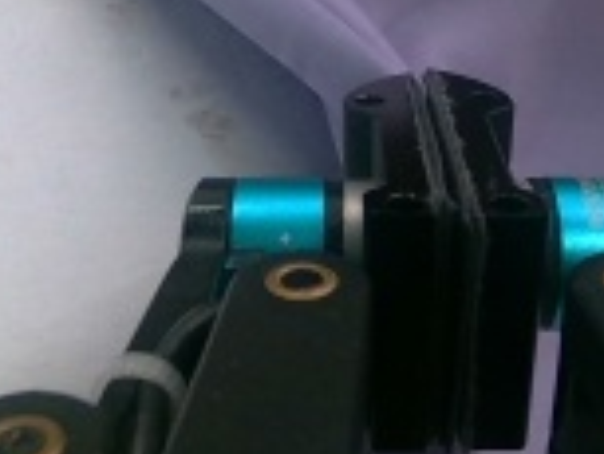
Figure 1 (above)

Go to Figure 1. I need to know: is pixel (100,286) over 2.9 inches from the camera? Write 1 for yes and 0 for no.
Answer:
1
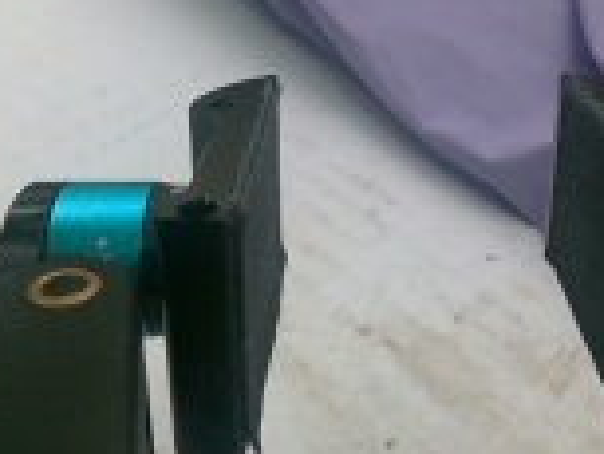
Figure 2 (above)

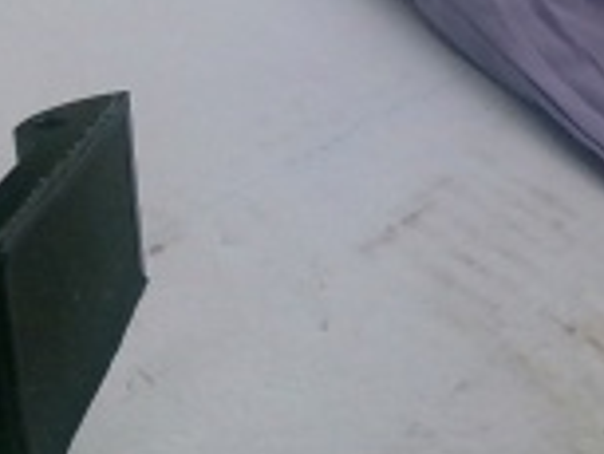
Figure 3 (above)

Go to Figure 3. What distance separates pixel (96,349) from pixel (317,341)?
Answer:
5.0 inches
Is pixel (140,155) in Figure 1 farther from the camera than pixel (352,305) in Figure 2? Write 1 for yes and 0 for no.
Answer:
0
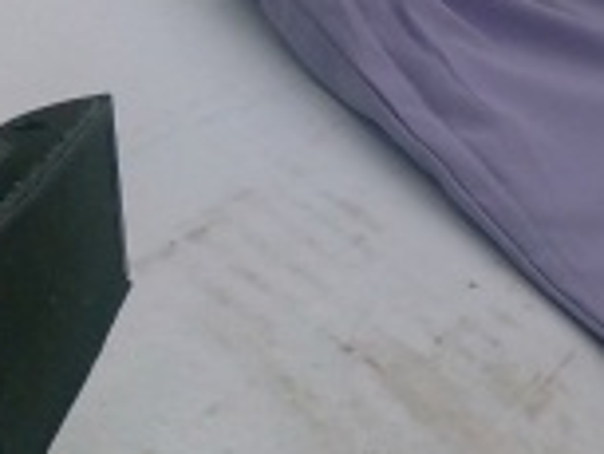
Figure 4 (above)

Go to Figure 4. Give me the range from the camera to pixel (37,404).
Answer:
3.2 inches
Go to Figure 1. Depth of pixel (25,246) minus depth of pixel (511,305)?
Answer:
1.9 inches
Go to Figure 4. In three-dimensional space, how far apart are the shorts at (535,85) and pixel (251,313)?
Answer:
5.9 inches
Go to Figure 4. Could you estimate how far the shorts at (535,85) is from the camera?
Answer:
12.3 inches
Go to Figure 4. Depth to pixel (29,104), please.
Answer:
10.9 inches
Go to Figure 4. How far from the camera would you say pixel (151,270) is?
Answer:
9.1 inches
